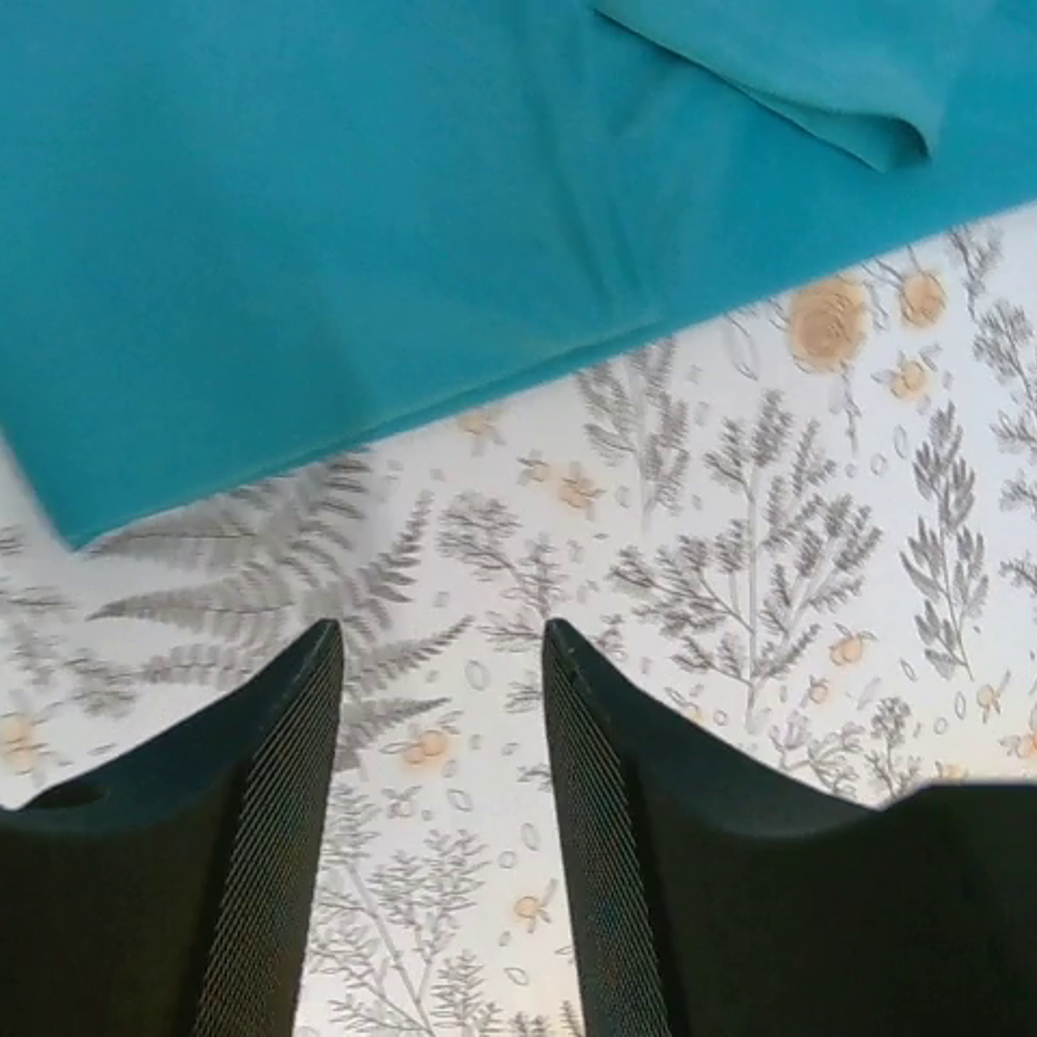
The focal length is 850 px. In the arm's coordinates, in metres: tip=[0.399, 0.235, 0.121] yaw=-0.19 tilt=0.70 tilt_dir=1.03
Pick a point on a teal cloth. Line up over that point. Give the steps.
Teal cloth: at (227, 238)
Spot straight below the gripper: (343, 515)
Offset right in the picture ≈ -0.029 m
Offset up in the picture ≈ 0.076 m
Picture right, in the arm's axes = (cos(yaw), sin(yaw)) = (cos(-0.19), sin(-0.19)) = (0.982, -0.189)
Picture up, in the arm's axes = (-sin(yaw), cos(yaw)) = (0.189, 0.982)
Move = offset right × picture right + offset up × picture up = -0.029 × (0.982, -0.189) + 0.076 × (0.189, 0.982) = (-0.014, 0.080) m
New position = tip + move = (0.399, 0.235) + (-0.014, 0.080) = (0.385, 0.315) m
Distance to move = √((-0.014)² + 0.080²) = 0.081 m
Lined up already (within 0.02 m)? 0.081 ≥ 0.02, so no
